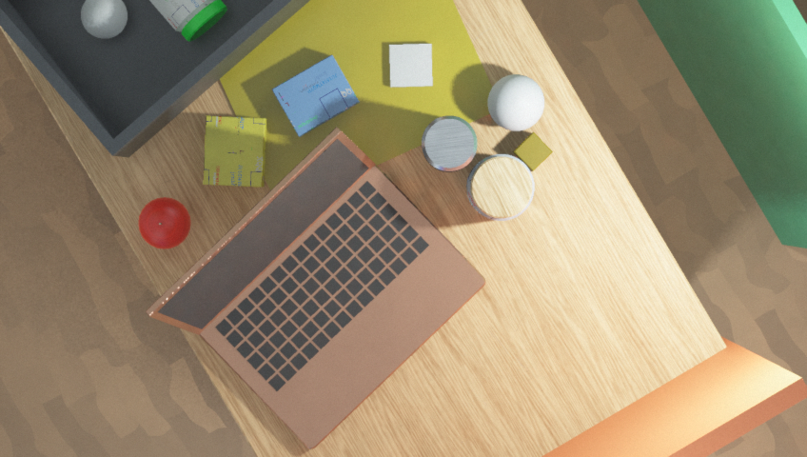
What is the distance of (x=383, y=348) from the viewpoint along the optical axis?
7.581 ft

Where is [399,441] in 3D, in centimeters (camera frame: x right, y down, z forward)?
(-0.5, 26.6, 232.8)

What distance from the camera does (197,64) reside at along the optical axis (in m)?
2.316

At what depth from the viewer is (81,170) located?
3117mm

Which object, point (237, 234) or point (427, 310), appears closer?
point (237, 234)

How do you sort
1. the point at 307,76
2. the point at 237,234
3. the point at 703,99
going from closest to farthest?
the point at 237,234 < the point at 307,76 < the point at 703,99

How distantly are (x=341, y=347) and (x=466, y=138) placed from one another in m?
0.318

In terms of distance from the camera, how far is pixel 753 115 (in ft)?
8.823

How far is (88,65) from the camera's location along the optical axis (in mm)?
2319

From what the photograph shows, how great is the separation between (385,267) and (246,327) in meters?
0.188

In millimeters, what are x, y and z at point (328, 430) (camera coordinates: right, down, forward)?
(-93, 252, 2314)

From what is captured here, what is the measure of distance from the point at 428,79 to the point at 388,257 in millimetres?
226

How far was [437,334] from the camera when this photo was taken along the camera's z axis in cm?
232.4

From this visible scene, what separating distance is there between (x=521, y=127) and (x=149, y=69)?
46.8 cm

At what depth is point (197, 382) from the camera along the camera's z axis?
3121 millimetres

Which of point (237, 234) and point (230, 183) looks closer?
point (237, 234)

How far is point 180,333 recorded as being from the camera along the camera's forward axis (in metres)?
3.120

